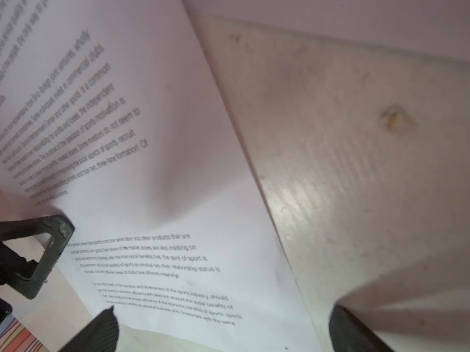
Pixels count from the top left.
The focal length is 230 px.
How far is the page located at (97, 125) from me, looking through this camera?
It's 9.9 cm away.
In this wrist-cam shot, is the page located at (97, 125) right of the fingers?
no
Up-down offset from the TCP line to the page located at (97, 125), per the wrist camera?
6.6 cm up in the wrist view.
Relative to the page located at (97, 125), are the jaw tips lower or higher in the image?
In the image, the jaw tips appear lower than the page located at (97, 125).
